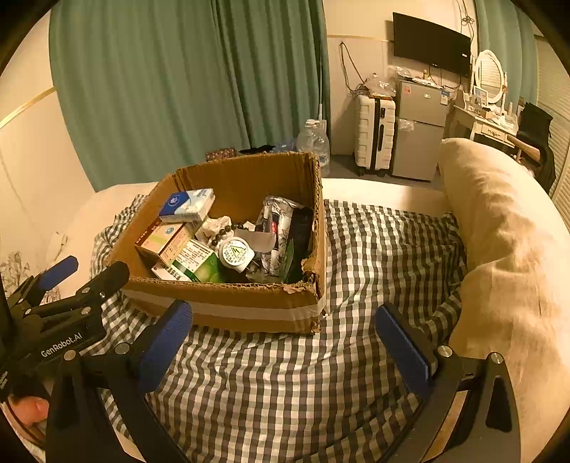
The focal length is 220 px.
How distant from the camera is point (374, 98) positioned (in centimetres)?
123.1

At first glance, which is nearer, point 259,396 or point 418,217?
point 259,396

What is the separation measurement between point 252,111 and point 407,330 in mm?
1986

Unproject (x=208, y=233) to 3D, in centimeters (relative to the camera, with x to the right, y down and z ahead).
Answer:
(-13.0, -0.8, 34.3)

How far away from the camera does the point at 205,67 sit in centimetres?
131.0

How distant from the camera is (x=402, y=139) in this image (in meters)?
1.409

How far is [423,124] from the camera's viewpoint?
1267 millimetres

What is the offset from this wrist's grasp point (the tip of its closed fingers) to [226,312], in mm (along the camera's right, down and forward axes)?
(-64, 39, 79)

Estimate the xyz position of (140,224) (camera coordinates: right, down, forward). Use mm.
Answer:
(-213, -19, 263)

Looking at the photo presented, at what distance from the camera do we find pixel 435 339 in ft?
0.713

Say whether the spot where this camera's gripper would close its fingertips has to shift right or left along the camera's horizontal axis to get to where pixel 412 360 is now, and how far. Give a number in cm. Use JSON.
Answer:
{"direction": "right", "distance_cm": 4.7}

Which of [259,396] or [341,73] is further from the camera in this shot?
[341,73]

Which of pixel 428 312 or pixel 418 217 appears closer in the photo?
pixel 428 312

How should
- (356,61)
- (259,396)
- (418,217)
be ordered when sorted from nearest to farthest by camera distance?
(259,396) < (418,217) < (356,61)

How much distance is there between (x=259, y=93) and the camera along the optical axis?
1546mm

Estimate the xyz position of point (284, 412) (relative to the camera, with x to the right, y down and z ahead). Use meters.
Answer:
(-0.004, 0.205, 0.197)

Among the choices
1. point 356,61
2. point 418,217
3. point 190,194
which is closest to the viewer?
point 190,194

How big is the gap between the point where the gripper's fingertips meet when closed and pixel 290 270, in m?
0.097

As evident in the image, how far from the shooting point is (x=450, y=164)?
30.2 cm

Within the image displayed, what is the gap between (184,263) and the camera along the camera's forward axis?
0.252m

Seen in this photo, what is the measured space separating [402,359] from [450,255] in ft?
1.083

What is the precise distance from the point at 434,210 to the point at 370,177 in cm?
136.3

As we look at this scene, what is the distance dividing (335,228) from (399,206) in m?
0.170

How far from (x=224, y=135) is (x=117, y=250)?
1866 mm

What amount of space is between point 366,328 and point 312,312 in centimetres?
10.8

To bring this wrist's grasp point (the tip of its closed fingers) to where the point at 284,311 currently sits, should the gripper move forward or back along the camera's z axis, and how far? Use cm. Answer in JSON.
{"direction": "forward", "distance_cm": 6.6}

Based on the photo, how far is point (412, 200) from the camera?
1.406 ft
